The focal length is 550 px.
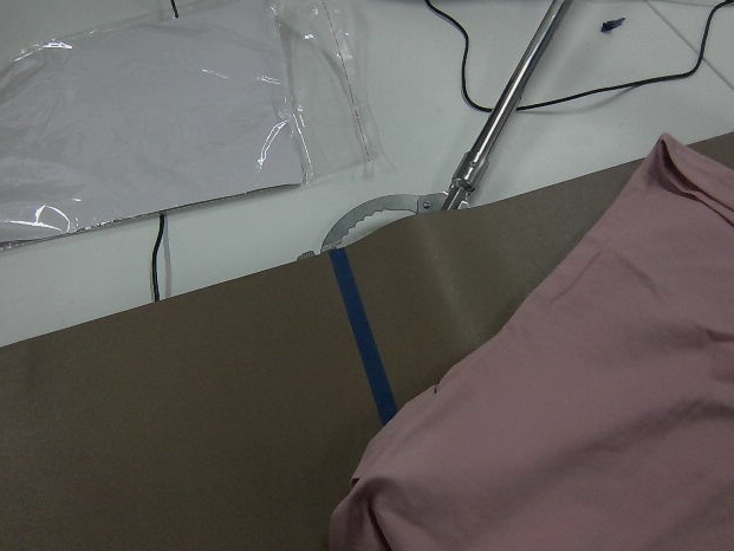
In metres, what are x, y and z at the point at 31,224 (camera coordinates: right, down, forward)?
(-0.314, -0.048, 0.513)

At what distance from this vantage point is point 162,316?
0.329 metres

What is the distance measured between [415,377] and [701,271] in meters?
0.173

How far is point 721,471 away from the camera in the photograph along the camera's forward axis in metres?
0.255

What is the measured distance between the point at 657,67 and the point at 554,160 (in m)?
0.165

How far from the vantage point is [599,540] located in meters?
0.245

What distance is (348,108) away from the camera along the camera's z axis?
55.8 centimetres

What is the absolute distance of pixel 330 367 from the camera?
30.1cm

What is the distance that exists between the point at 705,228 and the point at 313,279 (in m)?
0.233

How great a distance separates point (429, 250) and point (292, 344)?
98 millimetres

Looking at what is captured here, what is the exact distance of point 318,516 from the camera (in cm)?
26.2

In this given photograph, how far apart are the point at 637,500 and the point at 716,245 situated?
0.518 feet

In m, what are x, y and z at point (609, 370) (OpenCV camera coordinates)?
(0.126, 0.049, 0.285)

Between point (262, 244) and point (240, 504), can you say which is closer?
point (240, 504)

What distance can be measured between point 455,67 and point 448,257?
326mm

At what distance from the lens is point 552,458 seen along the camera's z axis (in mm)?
265

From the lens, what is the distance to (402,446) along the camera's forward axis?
267 millimetres

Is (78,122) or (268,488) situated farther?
(78,122)

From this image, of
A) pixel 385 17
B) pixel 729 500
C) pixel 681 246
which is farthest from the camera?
pixel 385 17

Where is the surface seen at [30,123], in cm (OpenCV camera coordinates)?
(-35.7, -16.1, 58.2)

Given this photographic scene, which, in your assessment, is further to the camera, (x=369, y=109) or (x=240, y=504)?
(x=369, y=109)

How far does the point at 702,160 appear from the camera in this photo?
0.347m

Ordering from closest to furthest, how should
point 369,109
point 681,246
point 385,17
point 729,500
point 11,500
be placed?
point 729,500 → point 11,500 → point 681,246 → point 369,109 → point 385,17
